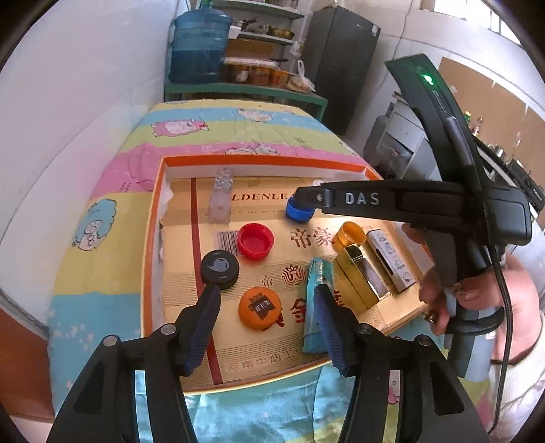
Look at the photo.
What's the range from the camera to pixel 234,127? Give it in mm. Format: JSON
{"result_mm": 389}
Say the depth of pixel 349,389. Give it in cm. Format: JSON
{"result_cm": 11.6}
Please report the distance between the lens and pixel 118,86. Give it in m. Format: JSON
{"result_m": 0.230}
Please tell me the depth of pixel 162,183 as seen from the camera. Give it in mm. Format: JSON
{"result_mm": 201}
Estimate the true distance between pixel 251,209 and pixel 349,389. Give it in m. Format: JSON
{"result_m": 0.190}
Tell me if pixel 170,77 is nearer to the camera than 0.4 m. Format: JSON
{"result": false}
